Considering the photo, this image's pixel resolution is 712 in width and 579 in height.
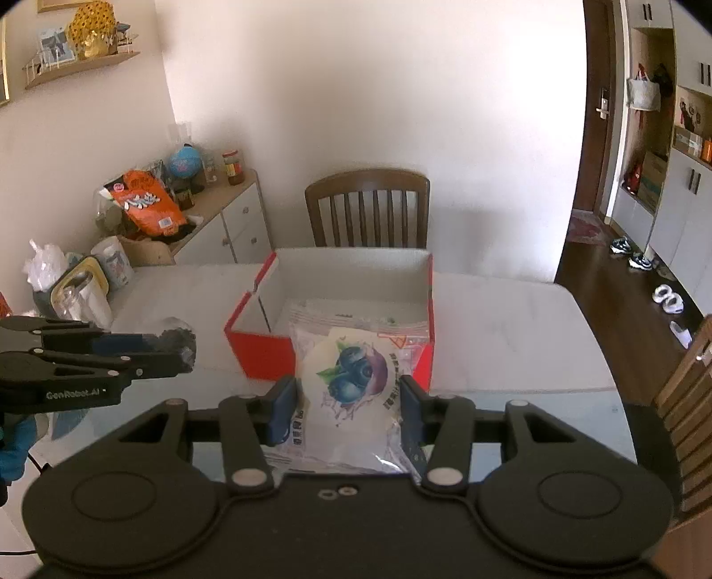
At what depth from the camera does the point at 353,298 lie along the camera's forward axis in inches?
24.06

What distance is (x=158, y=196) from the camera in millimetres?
726

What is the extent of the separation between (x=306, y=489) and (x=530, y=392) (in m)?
0.46

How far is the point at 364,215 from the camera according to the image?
1.24 meters

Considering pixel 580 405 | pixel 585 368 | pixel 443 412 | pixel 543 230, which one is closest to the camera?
pixel 443 412

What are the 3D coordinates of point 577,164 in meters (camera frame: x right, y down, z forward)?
(0.859, -0.524, 0.945)

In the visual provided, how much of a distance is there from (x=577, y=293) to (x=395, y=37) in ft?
5.67

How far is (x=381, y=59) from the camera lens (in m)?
0.88

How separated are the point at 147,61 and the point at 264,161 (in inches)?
27.38

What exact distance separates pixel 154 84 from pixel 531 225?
5.362ft

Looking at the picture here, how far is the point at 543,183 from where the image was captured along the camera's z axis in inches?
40.84

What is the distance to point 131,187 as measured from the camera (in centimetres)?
68.5

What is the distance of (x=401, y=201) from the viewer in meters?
1.19

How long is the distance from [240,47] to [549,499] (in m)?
1.38

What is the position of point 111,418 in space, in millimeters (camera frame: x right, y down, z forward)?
(-410, 197, 437)

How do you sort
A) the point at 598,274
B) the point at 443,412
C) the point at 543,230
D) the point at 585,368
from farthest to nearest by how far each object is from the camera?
the point at 598,274 → the point at 543,230 → the point at 585,368 → the point at 443,412

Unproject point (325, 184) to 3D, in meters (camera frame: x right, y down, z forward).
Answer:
(-0.085, -0.424, 1.119)

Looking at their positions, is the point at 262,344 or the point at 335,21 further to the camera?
the point at 335,21

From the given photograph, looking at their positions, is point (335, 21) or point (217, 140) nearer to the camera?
point (335, 21)

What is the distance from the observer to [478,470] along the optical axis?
0.34 m

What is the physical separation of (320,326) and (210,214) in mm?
1016

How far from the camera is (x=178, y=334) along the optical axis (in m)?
0.21

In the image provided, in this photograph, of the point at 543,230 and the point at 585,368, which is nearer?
the point at 585,368
